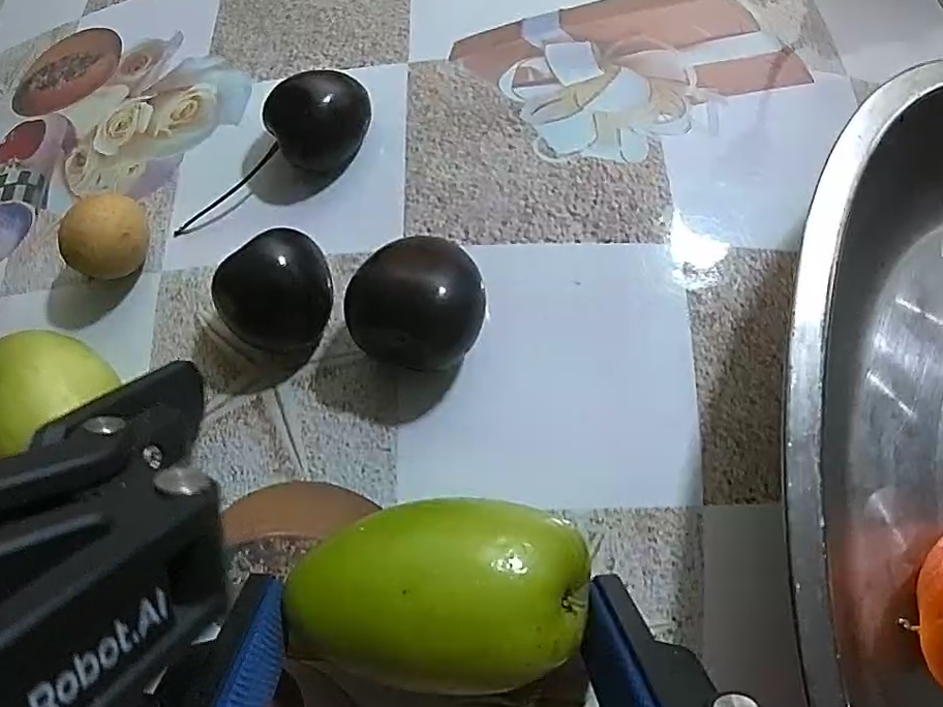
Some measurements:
Of the small tan fruit seen at x=107, y=231 and the green fruit seen at x=433, y=594, the more compact one in real life is the small tan fruit.
Since the green fruit seen at x=433, y=594 won't move, the small tan fruit seen at x=107, y=231 must go to the right in the image to meet it.
Considering only the image's vertical axis, the way the small tan fruit seen at x=107, y=231 lies from the green fruit seen at x=433, y=594 is up.
